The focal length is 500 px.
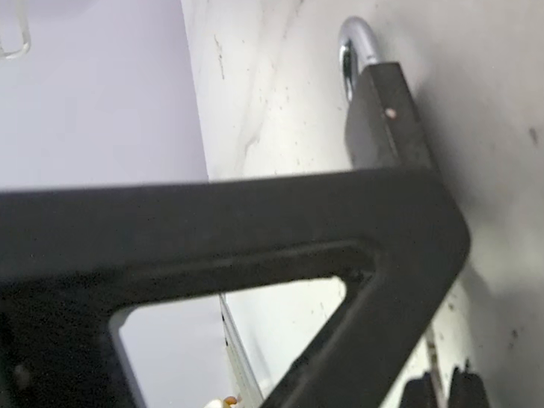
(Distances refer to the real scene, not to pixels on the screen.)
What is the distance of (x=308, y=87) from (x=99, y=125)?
0.415 meters

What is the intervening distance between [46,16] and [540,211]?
528 mm

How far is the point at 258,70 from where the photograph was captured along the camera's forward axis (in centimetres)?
23.4

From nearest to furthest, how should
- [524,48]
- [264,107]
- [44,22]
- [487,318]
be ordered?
[524,48]
[487,318]
[264,107]
[44,22]

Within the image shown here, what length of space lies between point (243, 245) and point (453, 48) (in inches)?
1.81

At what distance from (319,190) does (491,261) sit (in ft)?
0.114

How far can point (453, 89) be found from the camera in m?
0.085

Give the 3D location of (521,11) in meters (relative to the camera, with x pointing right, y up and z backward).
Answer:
(0.035, 0.025, -0.063)

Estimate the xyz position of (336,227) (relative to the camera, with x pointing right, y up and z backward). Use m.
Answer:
(0.010, -0.003, -0.077)

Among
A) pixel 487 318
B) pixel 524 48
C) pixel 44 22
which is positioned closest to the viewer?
pixel 524 48

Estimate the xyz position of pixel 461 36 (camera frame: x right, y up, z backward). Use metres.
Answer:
(0.031, 0.027, -0.079)

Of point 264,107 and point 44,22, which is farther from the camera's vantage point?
point 44,22

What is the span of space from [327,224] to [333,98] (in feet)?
0.252

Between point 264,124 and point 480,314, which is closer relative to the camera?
point 480,314

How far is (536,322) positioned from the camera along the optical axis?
78 mm

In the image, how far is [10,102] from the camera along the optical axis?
528mm

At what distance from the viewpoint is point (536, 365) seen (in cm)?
8.0

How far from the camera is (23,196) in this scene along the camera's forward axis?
7.2 cm

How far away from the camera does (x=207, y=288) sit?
77 mm

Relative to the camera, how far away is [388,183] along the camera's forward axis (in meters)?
0.080

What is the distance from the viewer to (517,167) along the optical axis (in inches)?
2.88

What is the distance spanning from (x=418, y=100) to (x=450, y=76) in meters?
0.014
